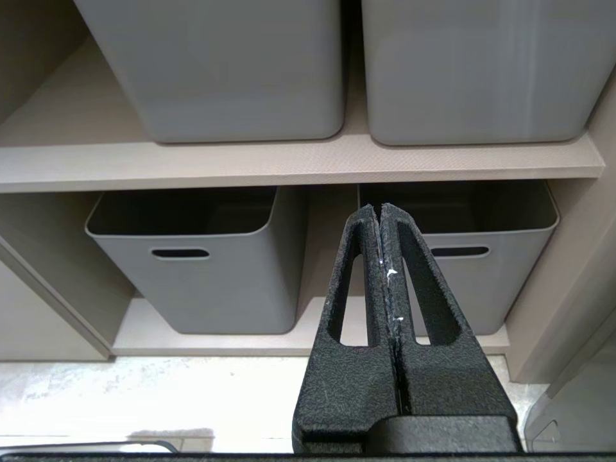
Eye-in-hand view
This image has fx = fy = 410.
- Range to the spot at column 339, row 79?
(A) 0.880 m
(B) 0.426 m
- B
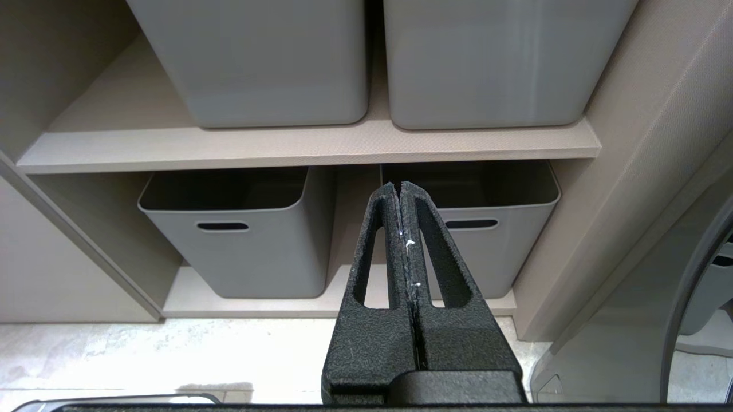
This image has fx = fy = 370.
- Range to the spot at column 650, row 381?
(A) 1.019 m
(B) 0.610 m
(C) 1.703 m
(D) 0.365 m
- D
